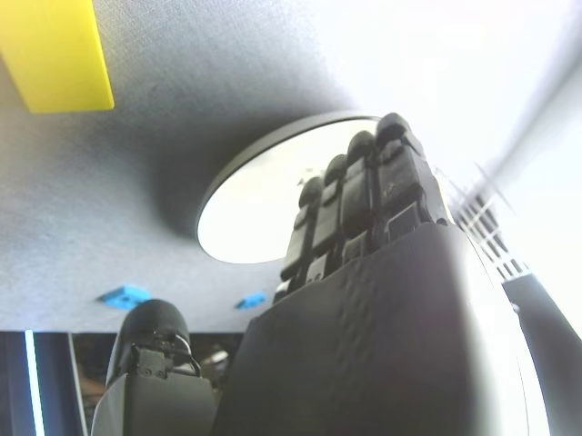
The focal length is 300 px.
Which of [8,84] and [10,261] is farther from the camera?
[10,261]

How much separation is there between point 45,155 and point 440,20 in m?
0.23

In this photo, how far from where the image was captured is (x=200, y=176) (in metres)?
0.20

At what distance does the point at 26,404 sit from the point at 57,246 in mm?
383

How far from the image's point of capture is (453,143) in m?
0.33

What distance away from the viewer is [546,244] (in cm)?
49.1

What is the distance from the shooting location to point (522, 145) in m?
0.42

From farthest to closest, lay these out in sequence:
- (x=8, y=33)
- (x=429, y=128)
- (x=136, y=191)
(x=429, y=128) > (x=136, y=191) > (x=8, y=33)

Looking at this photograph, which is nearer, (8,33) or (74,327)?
(8,33)

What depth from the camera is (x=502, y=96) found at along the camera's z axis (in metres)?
0.29

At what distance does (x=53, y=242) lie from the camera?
0.19 meters

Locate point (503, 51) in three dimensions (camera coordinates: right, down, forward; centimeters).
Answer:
(15.0, -14.1, 23.0)

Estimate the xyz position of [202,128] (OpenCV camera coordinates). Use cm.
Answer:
(-6.2, -5.9, 16.9)

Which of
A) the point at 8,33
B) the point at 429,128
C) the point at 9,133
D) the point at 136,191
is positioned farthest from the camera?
the point at 429,128

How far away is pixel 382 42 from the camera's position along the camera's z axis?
172 mm

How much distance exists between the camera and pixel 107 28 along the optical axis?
11.1 cm

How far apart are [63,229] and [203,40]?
0.15m

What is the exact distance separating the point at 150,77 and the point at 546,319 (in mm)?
733

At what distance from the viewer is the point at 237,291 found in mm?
445

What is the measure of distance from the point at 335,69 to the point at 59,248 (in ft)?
0.70

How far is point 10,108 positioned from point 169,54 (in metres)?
0.07

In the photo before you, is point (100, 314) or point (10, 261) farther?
point (100, 314)

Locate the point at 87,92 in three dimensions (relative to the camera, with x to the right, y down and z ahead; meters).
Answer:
(-0.089, -0.056, 0.117)
